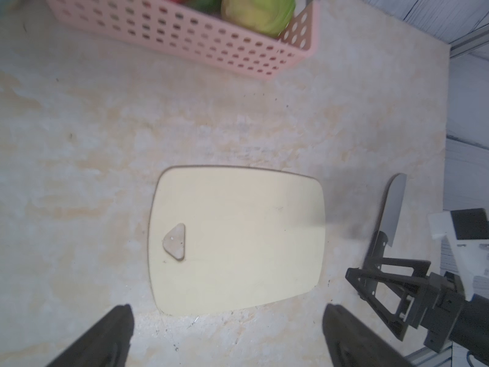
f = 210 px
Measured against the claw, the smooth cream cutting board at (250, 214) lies right.
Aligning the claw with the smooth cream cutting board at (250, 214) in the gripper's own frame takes 4.8 centimeters right and 8.3 centimeters down.
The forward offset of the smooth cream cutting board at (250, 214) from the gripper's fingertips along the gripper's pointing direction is 19.5 centimeters.
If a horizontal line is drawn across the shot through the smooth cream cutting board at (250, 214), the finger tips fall below it.
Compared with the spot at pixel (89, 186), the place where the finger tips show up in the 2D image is lower.
